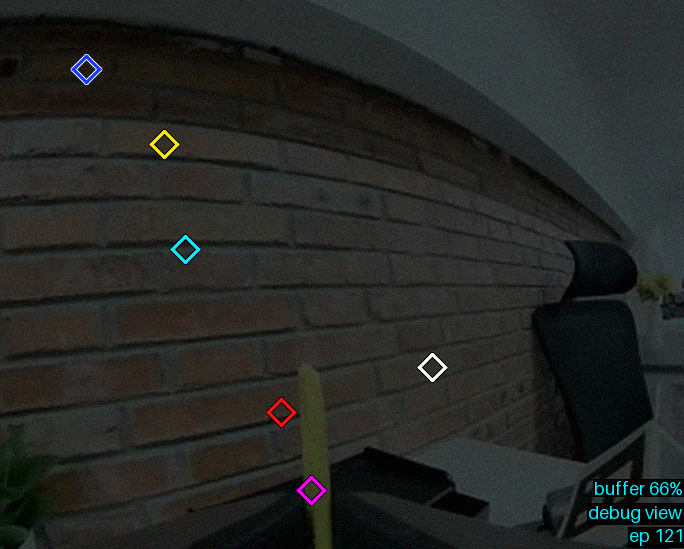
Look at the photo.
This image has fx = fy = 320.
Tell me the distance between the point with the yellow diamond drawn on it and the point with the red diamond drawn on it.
The point with the yellow diamond drawn on it and the point with the red diamond drawn on it are 0.400 meters apart.
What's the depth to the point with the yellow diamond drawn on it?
The camera is separated from the point with the yellow diamond drawn on it by 0.397 meters.
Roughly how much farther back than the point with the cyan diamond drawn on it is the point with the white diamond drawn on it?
The depth gap between the point with the cyan diamond drawn on it and the farther point with the white diamond drawn on it is 0.214 meters.
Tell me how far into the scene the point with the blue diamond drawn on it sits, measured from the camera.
Relative to the camera, the point with the blue diamond drawn on it sits at a depth of 0.351 meters.
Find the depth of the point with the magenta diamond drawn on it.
By my estimate, the point with the magenta diamond drawn on it is 0.091 meters from the camera.
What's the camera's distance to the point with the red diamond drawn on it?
The distance between the lens and the point with the red diamond drawn on it is 0.410 meters.
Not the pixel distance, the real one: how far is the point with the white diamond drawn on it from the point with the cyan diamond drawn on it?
Measured in 3D, the distance from the point with the white diamond drawn on it to the point with the cyan diamond drawn on it is 0.481 meters.
